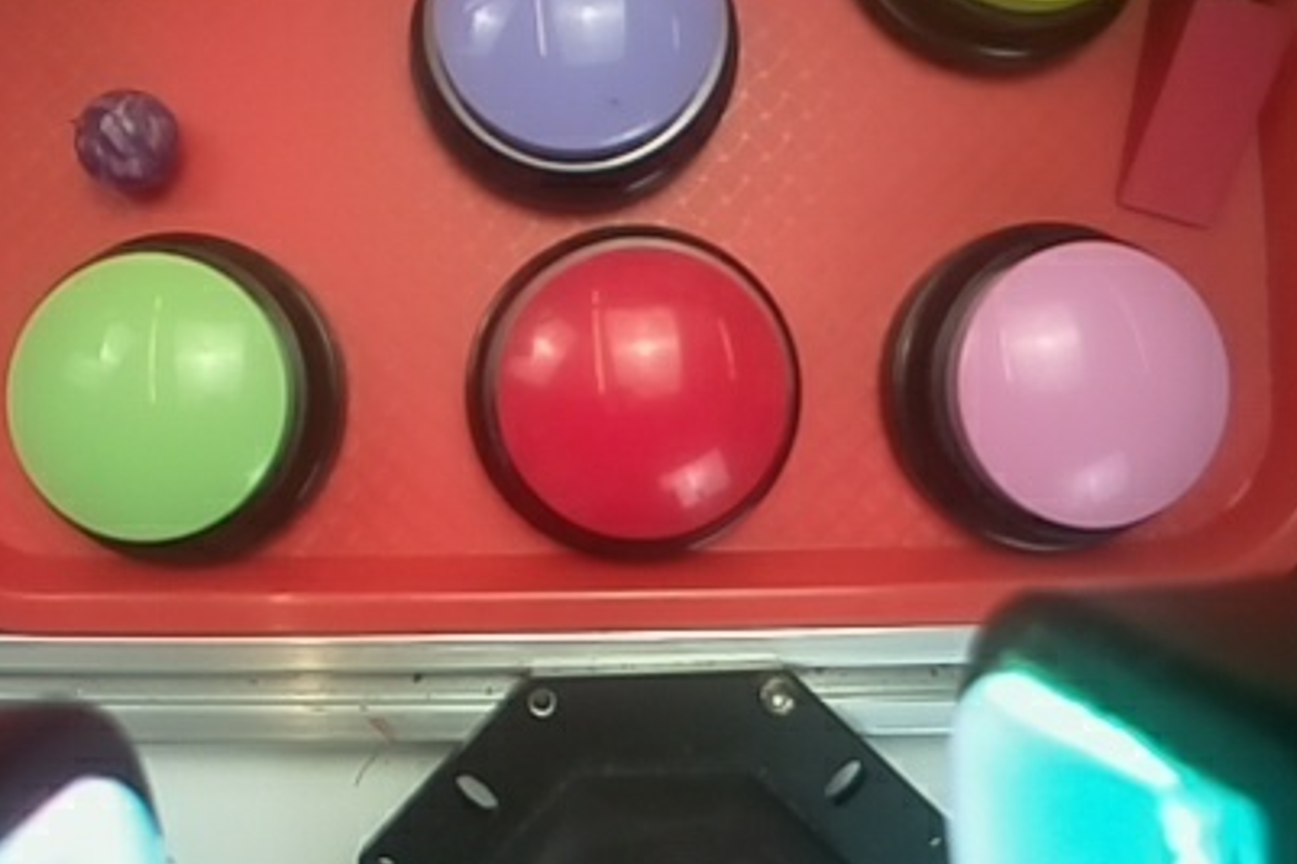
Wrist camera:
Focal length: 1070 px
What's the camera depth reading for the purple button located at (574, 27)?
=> About 10.1 inches from the camera.
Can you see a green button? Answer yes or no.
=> Yes.
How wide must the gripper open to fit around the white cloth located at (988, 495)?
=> I can't see the white cloth here.
